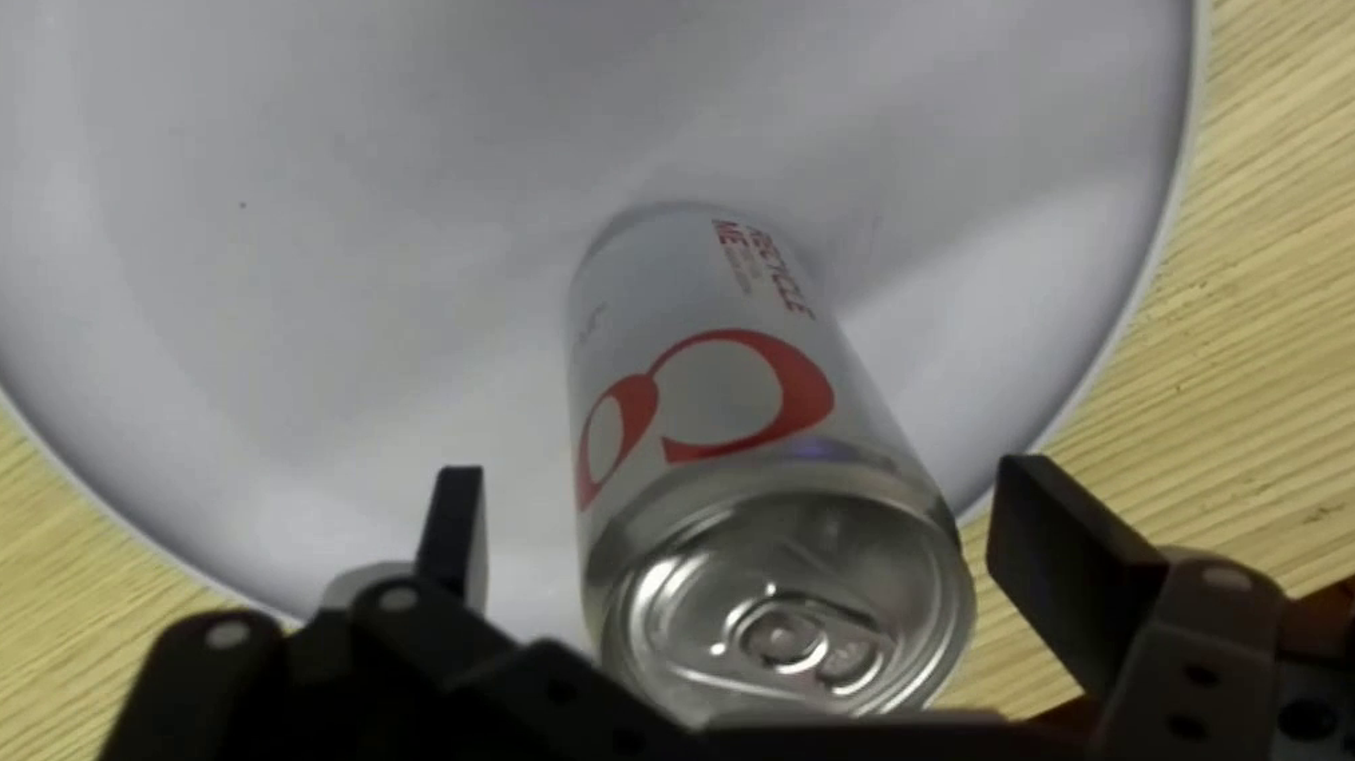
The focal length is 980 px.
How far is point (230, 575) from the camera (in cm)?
25.9
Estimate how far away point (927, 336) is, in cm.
23.3
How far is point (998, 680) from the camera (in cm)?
30.0
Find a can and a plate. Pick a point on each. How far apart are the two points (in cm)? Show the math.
Can: at (777, 575), depth ~ 14.0 cm
Plate: at (272, 141), depth ~ 21.0 cm
Offset in the image plane ~ 12.3 cm
Depth offset = 21.0 - 14.0 = 7.0 cm
Straight-line distance = sqrt(offset in the image plane**2 + depth offset**2) = sqrt(12.3**2 + 7.0**2) = 14.2 cm
